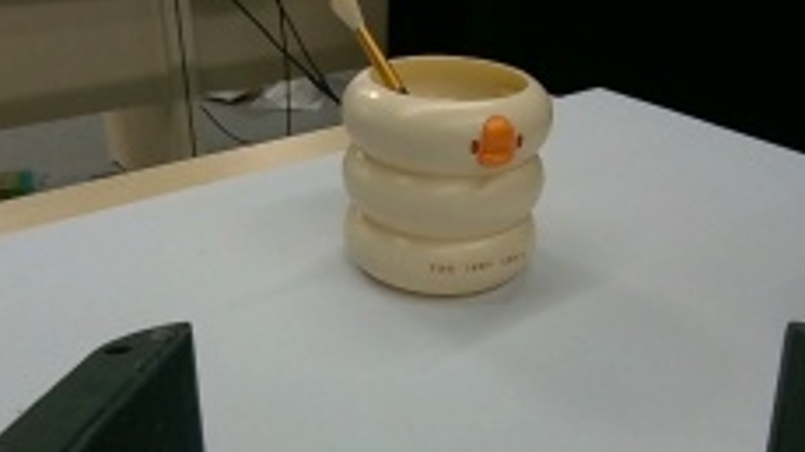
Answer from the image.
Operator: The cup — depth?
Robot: 34.9 centimetres
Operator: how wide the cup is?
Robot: 9.9 centimetres
